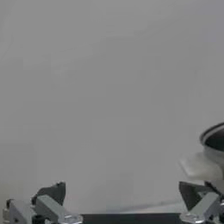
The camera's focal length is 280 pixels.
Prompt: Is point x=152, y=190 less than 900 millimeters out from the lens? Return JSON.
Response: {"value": true}

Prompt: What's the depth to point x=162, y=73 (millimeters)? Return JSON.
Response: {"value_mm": 691}

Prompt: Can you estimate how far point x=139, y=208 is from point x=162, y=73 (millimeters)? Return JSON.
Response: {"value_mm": 352}

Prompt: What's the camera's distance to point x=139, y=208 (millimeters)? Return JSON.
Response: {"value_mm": 734}

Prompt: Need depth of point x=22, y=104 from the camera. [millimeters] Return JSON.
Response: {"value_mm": 723}

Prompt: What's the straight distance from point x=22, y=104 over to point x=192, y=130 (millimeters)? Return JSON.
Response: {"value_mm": 434}

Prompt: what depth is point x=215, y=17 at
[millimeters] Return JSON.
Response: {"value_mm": 664}

